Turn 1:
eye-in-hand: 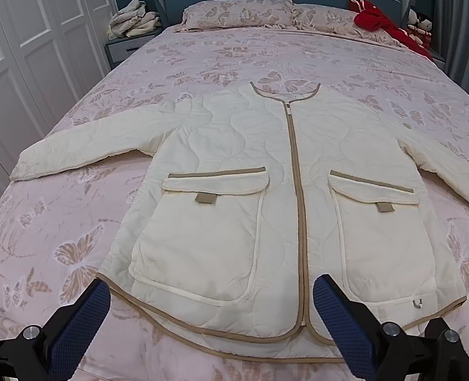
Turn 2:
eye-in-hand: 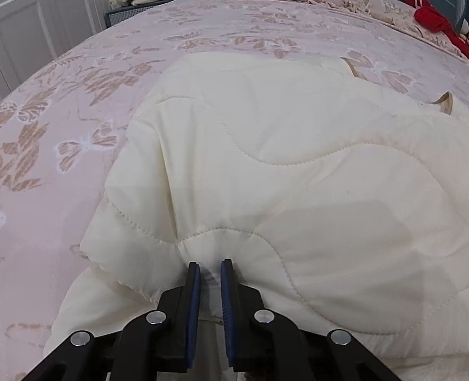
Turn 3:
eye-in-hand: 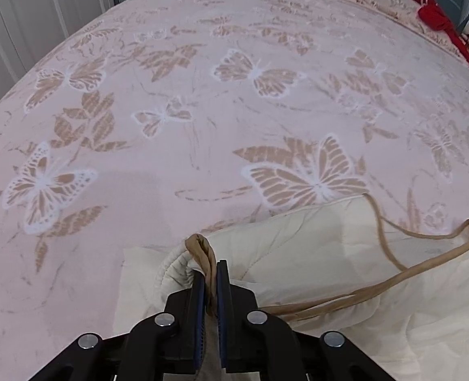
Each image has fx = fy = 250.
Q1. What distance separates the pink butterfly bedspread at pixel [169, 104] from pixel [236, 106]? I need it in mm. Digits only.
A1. 77

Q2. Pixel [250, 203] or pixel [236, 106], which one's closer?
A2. pixel [250, 203]

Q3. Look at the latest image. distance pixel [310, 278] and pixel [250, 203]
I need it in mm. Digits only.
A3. 80

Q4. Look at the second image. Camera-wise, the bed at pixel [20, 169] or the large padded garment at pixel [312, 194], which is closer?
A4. large padded garment

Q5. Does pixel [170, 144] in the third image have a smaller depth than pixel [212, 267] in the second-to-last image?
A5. No

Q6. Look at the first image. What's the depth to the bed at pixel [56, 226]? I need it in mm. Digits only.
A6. 353

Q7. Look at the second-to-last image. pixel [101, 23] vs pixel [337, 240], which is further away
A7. pixel [101, 23]

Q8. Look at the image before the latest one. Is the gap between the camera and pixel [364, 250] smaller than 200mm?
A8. Yes

